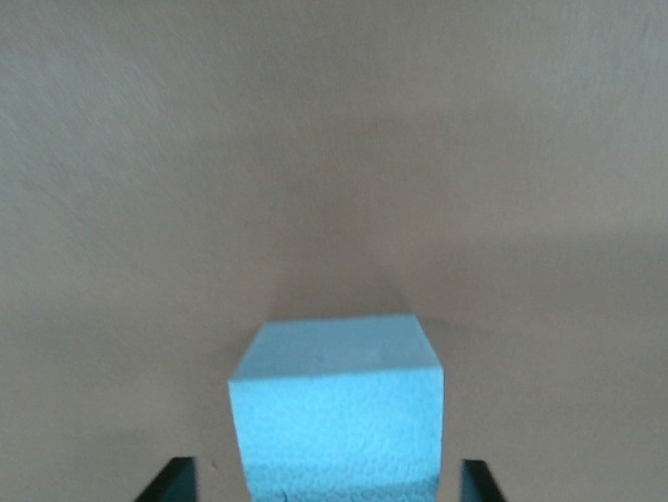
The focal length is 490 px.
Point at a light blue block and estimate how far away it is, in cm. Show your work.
Position in the image: (336, 398)
Edges: (239, 443), (441, 431)
Span in the image = √((441 - 239)² + (443 - 431)²) = 202 px
Real span ≈ 5.6 cm
Depth = focal length × real span / span in the image = 490 × 5.6 / 202 = 13.6 cm
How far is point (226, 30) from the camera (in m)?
0.17
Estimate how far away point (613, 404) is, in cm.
20.1
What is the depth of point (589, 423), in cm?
20.3
